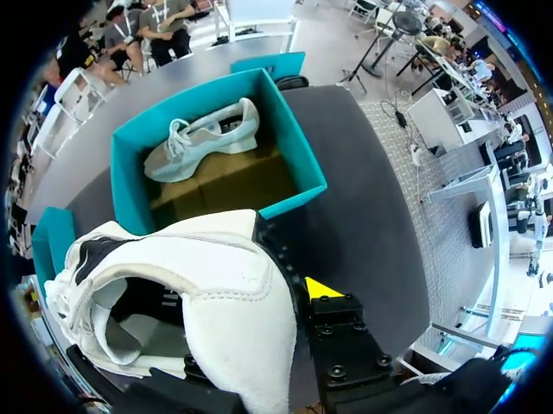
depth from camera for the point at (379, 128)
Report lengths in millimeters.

1448

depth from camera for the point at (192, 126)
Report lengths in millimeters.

297

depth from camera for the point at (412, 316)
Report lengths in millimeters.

444

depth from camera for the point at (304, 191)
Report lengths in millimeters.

371

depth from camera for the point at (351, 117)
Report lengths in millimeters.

483

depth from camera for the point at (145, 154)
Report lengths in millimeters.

360

